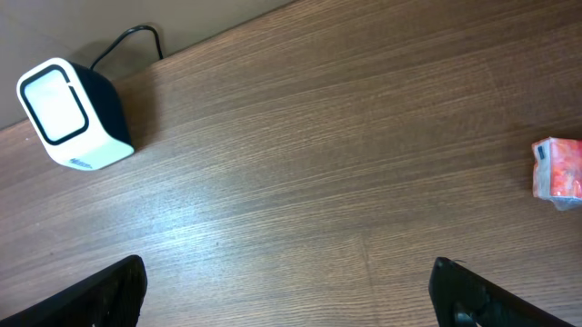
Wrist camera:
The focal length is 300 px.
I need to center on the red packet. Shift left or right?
right
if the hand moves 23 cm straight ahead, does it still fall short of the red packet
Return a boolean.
false
